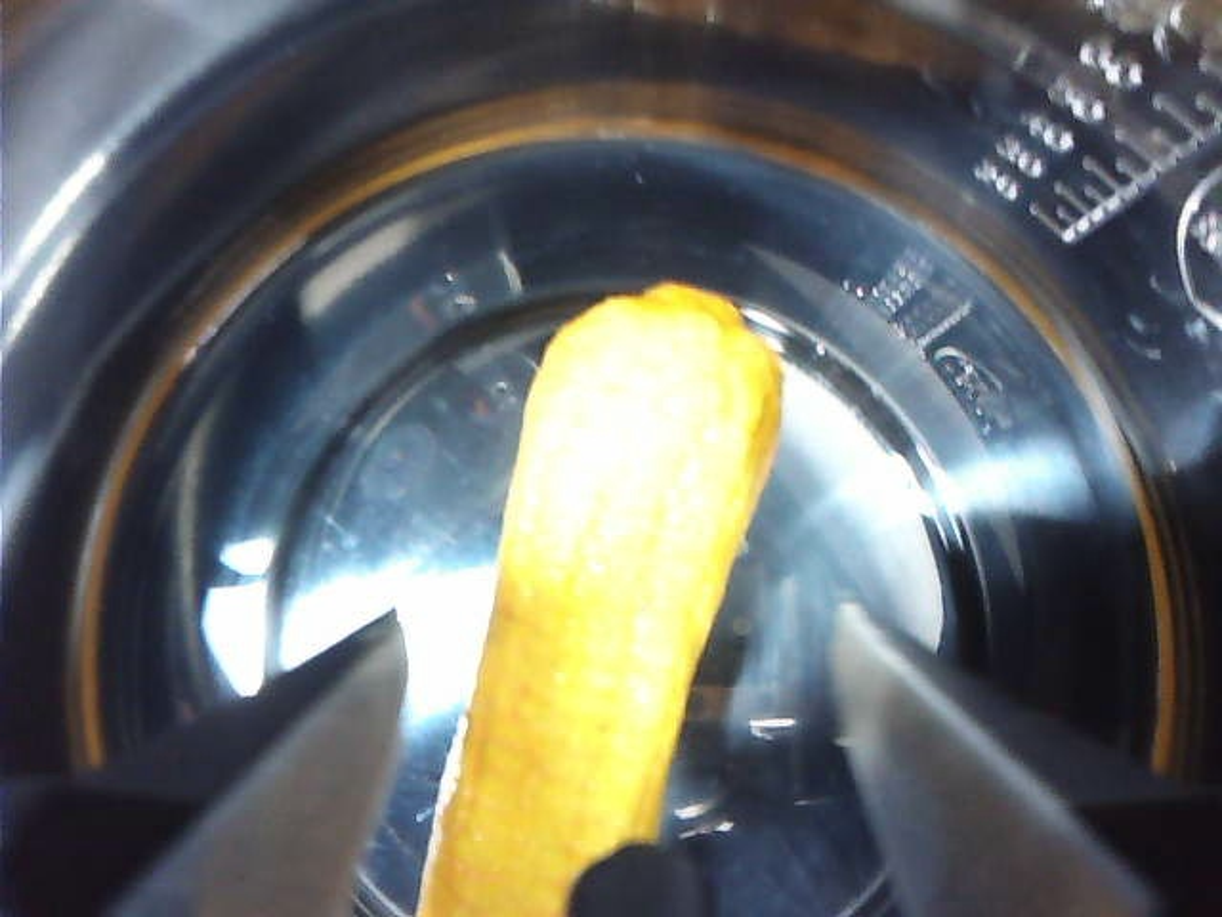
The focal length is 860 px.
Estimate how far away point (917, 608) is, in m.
0.174
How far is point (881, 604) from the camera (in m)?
0.175
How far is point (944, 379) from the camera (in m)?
0.165
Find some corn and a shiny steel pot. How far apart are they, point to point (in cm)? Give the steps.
Corn: pixel (632, 633), depth ≈ 11.7 cm
Shiny steel pot: pixel (189, 230), depth ≈ 12.8 cm
Offset in the image plane ≈ 8.7 cm
Depth offset = 12.8 − 11.7 = 1.1 cm
Distance = √(offset in the image plane² + depth offset²) = √(8.7² + 1.1²) = 8.8 cm
